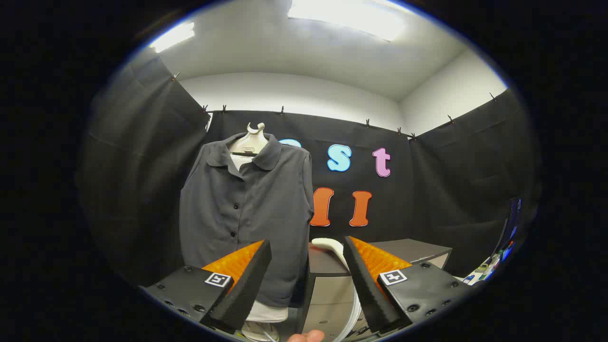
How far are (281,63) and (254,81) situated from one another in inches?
23.21

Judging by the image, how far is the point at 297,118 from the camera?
1.35 meters

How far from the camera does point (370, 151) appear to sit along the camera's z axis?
1.26 m

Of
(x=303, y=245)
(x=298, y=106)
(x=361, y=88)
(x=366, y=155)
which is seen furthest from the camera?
(x=361, y=88)

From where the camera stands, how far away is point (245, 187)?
43.6 centimetres

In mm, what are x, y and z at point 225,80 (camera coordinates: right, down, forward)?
(-1488, -2005, 1959)

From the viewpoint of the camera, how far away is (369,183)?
1.18 meters

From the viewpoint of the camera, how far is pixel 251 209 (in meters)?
0.42

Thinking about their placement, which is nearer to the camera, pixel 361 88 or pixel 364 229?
pixel 364 229

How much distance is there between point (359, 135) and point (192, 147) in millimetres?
1492

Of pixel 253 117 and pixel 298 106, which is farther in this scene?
pixel 298 106

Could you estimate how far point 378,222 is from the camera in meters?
1.11

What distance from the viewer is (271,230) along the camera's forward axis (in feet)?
1.33

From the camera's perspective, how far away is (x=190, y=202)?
1.259 feet

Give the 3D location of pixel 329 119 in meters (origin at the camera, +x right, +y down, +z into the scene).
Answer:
(0.202, -0.631, 1.379)

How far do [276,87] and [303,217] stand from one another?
242.5cm

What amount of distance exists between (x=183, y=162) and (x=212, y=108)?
34.63 inches

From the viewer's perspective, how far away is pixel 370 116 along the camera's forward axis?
212.4 centimetres

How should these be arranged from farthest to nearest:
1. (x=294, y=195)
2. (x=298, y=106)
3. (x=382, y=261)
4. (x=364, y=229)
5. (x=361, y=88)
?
(x=361, y=88) → (x=298, y=106) → (x=364, y=229) → (x=294, y=195) → (x=382, y=261)

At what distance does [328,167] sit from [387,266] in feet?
3.68

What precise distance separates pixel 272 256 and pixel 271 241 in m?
0.05

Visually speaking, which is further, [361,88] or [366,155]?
[361,88]

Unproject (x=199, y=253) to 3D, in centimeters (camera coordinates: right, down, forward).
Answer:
(-34.8, 28.1, 34.5)
